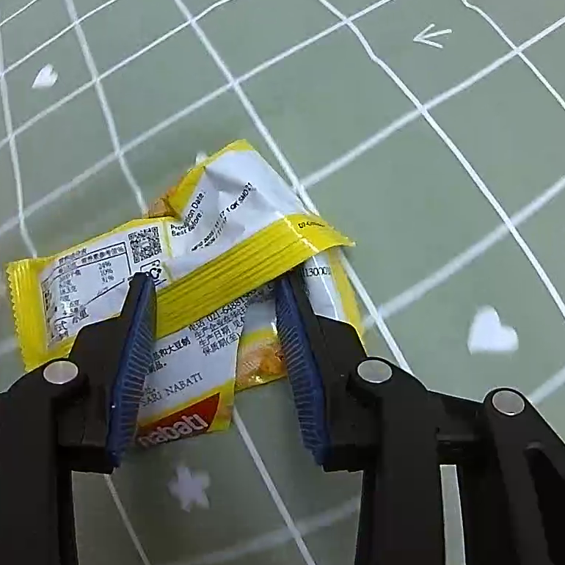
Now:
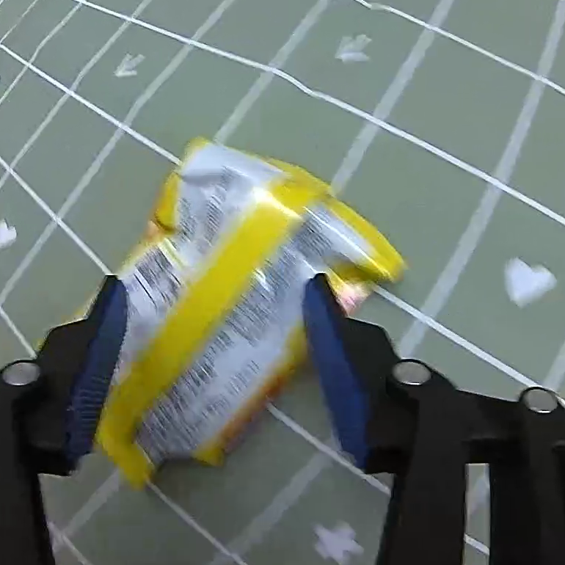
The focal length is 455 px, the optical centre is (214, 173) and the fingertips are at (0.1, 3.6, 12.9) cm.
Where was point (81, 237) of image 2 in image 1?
[110, 106]
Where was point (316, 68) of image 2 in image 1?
[389, 37]
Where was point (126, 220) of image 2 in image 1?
[155, 106]
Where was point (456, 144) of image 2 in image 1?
[488, 170]
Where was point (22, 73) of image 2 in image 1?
out of view
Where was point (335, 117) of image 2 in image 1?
[385, 90]
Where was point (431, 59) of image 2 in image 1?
[501, 77]
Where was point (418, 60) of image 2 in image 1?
[488, 71]
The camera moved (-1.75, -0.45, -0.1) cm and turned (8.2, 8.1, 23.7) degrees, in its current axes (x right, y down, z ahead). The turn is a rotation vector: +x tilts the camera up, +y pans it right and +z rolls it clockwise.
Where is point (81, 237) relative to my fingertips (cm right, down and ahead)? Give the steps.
Match in image 1: (110, 106)
Lens distortion: small
Corrected for the turn = (110, 106) rotated by (-8.2, -8.1, -23.7) degrees = (36, 231)
Parallax in x = 36 − 81 = -45 px
Pixels from centre = 36 − 214 = -178 px
Depth = (focal length × move right − pixels from centre × move ahead) / parallax = (455 × (-1.75) − (-178) × (-0.1)) / (-45) = (-796.25 − 17.8) / (-45) = -814.05 / (-45) = 18.1 cm
Right of the camera ≈ -5.5 cm
Down from the camera ≈ 2.6 cm
From the fingertips = (right, down, depth) − fingertips = (-5.5, 2.6, 18.1) − (0.1, 3.6, 12.9) = (-5.6, -1.0, 5.2) cm
If I closed now, would that point be between the fingertips? no
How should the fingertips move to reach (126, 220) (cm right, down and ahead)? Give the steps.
Match in image 1: (155, 106)
Lens distortion: small
Corrected for the turn = (155, 106) rotated by (-8.2, -8.1, -23.7) degrees = (81, 212)
Parallax in x = 81 − 126 = -45 px
Pixels from centre = 81 − 214 = -133 px
Depth = (focal length × move right − pixels from centre × move ahead) / parallax = (455 × (-1.75) − (-133) × (-0.1)) / (-45) = (-796.25 − 13.3) / (-45) = -809.55 / (-45) = 18.0 cm
Right of the camera = (x − centre x) × depth / focal length = (126 − 214) × 18.0 / 455 = -3.5 cm
Down from the camera = (y − centre y) × depth / focal length = (220 − 173) × 18.0 / 455 = 1.9 cm
From the fingertips = (right, down, depth) − fingertips = (-3.5, 1.9, 18.0) − (0.1, 3.6, 12.9) = (-3.6, -1.7, 5.1) cm
If I closed now, would that point be between the fingertips? no
